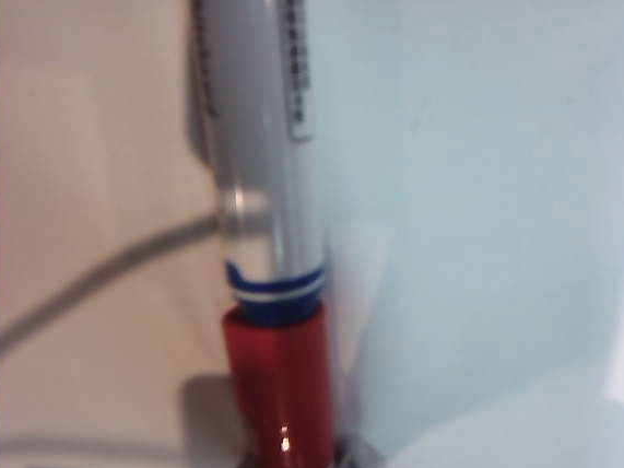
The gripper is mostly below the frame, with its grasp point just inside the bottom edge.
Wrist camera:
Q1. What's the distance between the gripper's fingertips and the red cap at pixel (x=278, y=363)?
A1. My estimate: 1.1 in.

